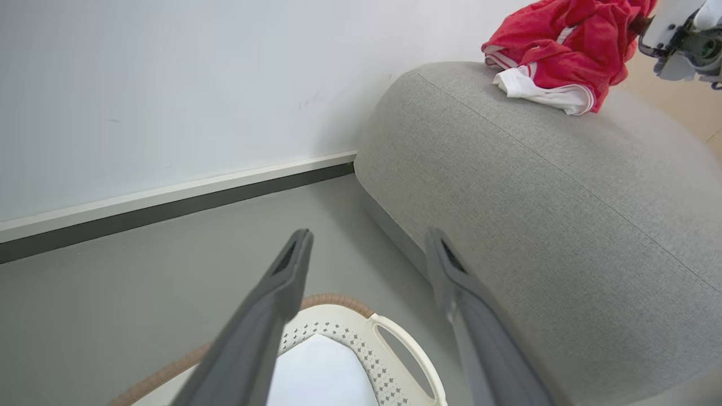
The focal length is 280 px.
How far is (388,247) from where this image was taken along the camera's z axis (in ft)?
1.938

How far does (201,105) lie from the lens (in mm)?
399

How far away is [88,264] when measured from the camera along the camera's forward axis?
0.395 m

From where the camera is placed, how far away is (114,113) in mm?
338

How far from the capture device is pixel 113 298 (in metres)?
0.375

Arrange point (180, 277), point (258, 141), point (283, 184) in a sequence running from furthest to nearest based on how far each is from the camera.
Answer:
1. point (283, 184)
2. point (258, 141)
3. point (180, 277)

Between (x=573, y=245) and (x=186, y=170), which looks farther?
(x=186, y=170)

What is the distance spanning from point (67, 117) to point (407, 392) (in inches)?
20.06

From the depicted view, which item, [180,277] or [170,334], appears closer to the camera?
[170,334]

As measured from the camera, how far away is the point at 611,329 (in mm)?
287

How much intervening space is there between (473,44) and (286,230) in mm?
650

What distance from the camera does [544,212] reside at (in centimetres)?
31.6

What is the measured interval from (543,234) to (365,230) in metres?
0.357

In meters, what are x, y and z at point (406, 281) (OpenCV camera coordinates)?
(0.090, 0.130, 0.544)

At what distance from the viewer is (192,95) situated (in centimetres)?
38.2

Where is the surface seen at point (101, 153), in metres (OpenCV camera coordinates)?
(-0.354, -0.085, 0.358)

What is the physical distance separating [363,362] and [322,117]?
0.447 meters

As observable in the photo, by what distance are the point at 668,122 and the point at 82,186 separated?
0.989m

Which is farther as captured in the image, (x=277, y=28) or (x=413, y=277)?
(x=413, y=277)

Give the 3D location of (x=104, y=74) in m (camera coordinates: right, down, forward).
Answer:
(-0.303, -0.166, 0.307)

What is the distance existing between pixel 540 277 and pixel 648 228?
0.117 m

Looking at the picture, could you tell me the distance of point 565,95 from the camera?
363 millimetres

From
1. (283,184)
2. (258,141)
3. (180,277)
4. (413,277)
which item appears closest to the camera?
(180,277)
